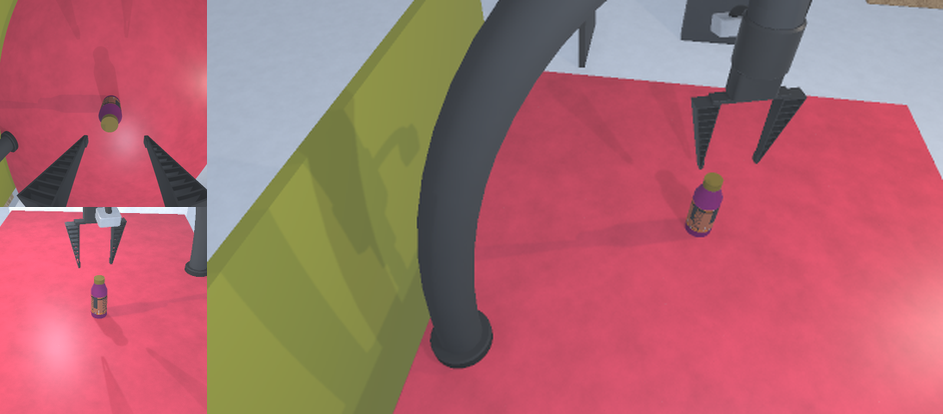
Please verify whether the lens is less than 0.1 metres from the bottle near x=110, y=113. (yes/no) No
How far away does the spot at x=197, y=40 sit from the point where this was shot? 0.259 metres
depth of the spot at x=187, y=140 0.347 metres
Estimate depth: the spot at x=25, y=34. 0.298 metres
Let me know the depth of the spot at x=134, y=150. 0.369 metres
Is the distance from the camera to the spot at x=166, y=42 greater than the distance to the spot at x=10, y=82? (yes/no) No
